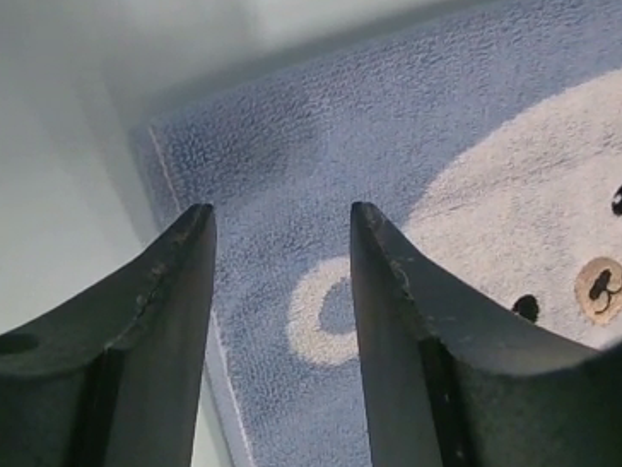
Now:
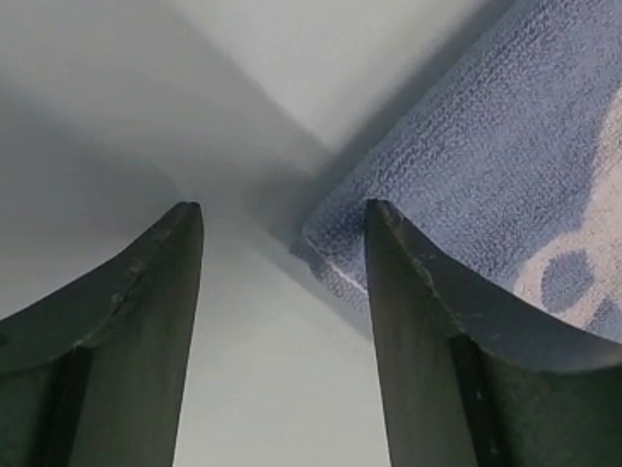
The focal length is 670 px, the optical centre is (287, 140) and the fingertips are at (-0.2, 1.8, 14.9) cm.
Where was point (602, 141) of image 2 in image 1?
[430, 190]
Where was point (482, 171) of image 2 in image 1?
[331, 158]
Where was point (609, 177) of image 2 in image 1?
[421, 225]
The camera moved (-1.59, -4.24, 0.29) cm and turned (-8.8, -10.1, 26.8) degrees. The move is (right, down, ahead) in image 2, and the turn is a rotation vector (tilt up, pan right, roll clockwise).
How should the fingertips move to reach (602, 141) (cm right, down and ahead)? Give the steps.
In image 1: (430, 190)
Lens distortion: small
With the camera's turn undone = (430, 190) rotated by (8.8, 10.1, -26.8) degrees = (541, -13)
Disparity in y = -13 - 141 = -154 px
Pixels from centre = -13 - 140 = -153 px
Depth = (focal length · move down - pixels from centre · move ahead) / disparity = (670 · (-4.24) - (-153) · 0.29) / (-154) = (-2840.8 - (-44.37)) / (-154) = -2796.43 / (-154) = 18.2 cm
Right of the camera = (x - centre x) · depth / focal length = (602 - 287) · 18.2 / 670 = 8.6 cm
Down from the camera = (y - centre y) · depth / focal length = (141 - 140) · 18.2 / 670 = 0.0 cm
From the fingertips = (right, down, depth) - fingertips = (8.6, 0.0, 18.2) - (-0.2, 1.8, 14.9) = (8.8, -1.8, 3.3) cm
Between the fingers? no
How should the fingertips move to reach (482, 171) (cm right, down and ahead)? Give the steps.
In image 1: (331, 158)
Lens distortion: small
With the camera's turn undone = (331, 158) rotated by (8.8, 10.1, -26.8) degrees = (428, 7)
Disparity in y = 7 - 171 = -164 px
Pixels from centre = 7 - 140 = -133 px
Depth = (focal length · move down - pixels from centre · move ahead) / disparity = (670 · (-4.24) - (-133) · 0.29) / (-164) = (-2840.8 - (-38.57)) / (-164) = -2802.23 / (-164) = 17.1 cm
Right of the camera = (x - centre x) · depth / focal length = (482 - 287) · 17.1 / 670 = 5.0 cm
Down from the camera = (y - centre y) · depth / focal length = (171 - 140) · 17.1 / 670 = 0.8 cm
From the fingertips = (right, down, depth) - fingertips = (5.0, 0.8, 17.1) - (-0.2, 1.8, 14.9) = (5.2, -1.0, 2.2) cm
Between the fingers? no
